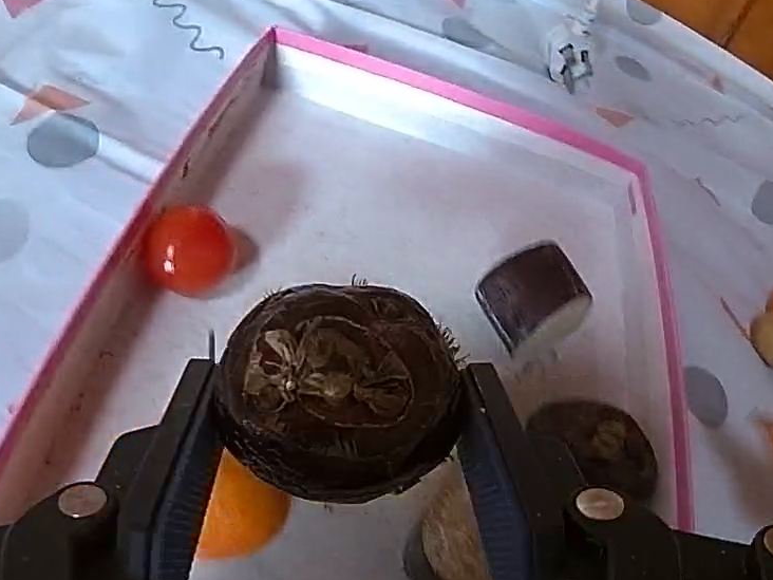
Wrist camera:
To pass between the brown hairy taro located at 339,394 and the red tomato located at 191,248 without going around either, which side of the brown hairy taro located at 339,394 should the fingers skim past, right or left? left
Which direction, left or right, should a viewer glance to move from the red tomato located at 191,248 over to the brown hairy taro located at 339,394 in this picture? right
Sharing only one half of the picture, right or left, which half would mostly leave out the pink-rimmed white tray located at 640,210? left
